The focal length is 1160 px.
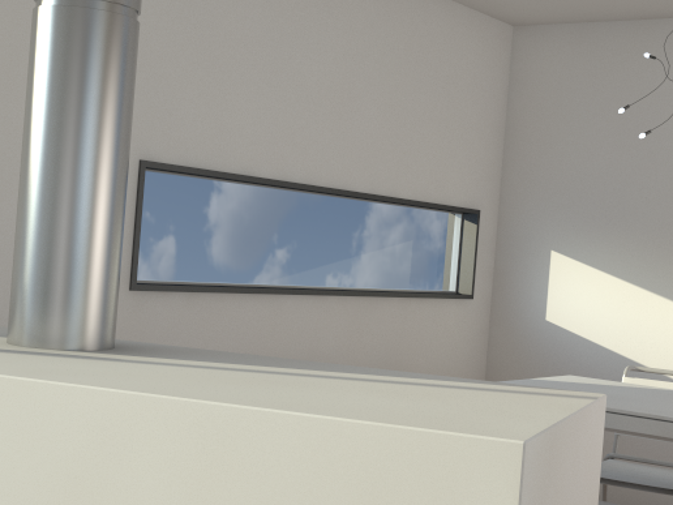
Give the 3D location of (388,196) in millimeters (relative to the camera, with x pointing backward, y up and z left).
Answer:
(-4689, 227, -210)

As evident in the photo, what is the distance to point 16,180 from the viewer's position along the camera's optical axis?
3.32 metres

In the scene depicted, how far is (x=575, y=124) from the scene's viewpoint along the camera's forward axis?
16.9ft

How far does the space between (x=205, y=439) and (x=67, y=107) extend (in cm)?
91

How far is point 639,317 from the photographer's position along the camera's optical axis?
16.1 ft

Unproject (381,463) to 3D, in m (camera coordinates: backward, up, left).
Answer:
(-1.70, -0.31, -0.07)

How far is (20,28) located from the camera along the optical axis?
330 cm

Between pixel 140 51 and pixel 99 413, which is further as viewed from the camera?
pixel 140 51

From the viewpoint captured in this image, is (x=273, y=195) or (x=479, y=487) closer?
(x=479, y=487)

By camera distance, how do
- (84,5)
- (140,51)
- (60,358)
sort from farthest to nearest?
(140,51) > (84,5) > (60,358)

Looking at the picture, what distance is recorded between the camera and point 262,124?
4.08 m

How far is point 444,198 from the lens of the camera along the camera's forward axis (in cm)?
501

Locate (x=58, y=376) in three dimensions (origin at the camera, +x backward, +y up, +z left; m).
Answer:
(-1.99, -0.21, 0.47)

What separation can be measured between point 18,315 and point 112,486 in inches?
27.0

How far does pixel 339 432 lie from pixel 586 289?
3525 mm

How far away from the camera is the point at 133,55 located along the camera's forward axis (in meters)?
2.50

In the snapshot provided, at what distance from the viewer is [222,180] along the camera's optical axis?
405 centimetres

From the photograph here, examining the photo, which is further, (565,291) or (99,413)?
(565,291)

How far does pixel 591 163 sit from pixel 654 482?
1913 millimetres

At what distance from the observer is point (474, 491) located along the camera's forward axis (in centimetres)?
165

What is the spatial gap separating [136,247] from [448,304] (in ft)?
6.00

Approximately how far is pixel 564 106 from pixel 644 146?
17.6 inches

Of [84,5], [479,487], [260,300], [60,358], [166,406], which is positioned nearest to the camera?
[479,487]
